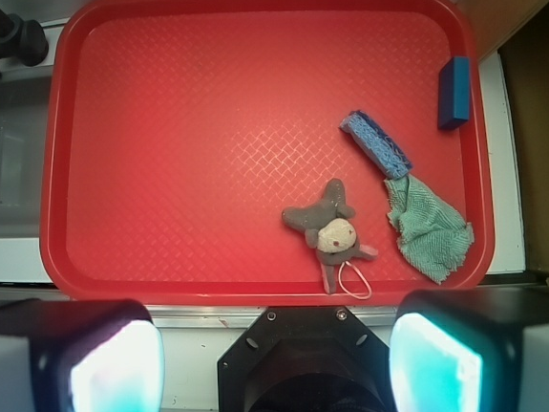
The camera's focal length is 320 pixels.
Prompt: How far into the scene is the grey plush mouse, counting from the camera? Use metres. Digits only.
Response: 0.271

Prompt: How wide must the gripper open to fit around the periwinkle sponge? Use metres. Digits only.
Response: 0.025

Prompt: I'm curious how wide the bright blue block is. Use metres. Digits only.
Response: 0.028

Prompt: Based on this photo, what's the distance between the red tray at (212, 117) and the grey plush mouse at (330, 226)? Use metres. Digits only.
Response: 0.158

Prompt: Measure the bright blue block at (454, 92) to the blue cloth at (430, 227), straight line. Use metres. Digits only.
Response: 0.129

